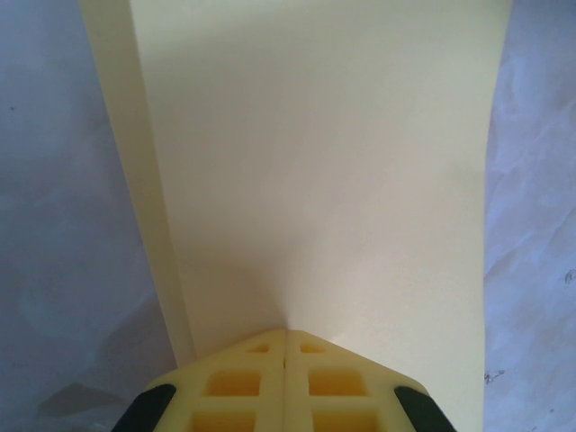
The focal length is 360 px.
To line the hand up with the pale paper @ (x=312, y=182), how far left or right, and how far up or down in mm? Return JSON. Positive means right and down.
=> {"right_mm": 6, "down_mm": -42}
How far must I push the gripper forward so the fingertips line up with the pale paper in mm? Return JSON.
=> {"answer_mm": 12}
